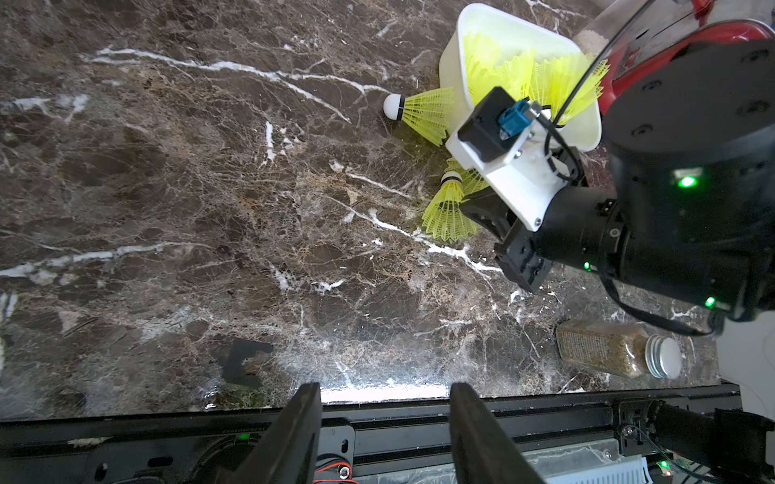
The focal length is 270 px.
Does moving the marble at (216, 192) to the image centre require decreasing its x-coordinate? no
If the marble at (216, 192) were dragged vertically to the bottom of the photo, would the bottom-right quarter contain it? no
